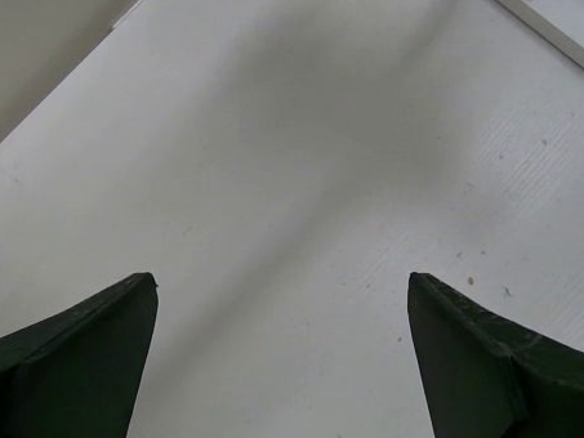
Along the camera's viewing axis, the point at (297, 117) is 481 mm out.
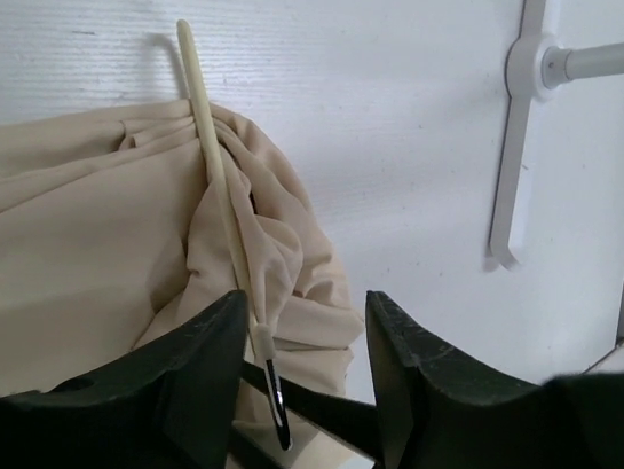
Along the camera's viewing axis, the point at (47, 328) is 219 mm out.
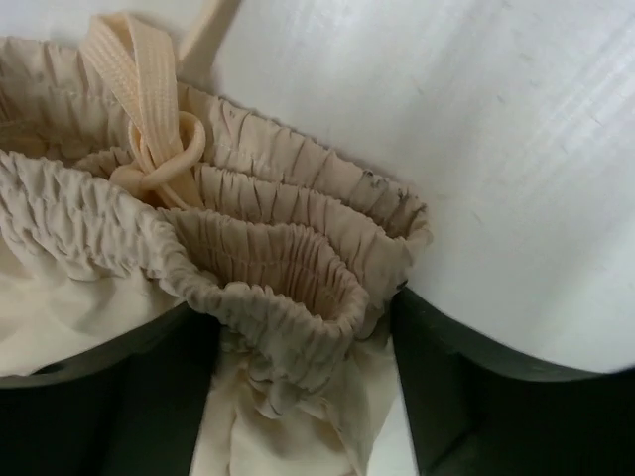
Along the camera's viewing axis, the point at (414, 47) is 102 mm out.
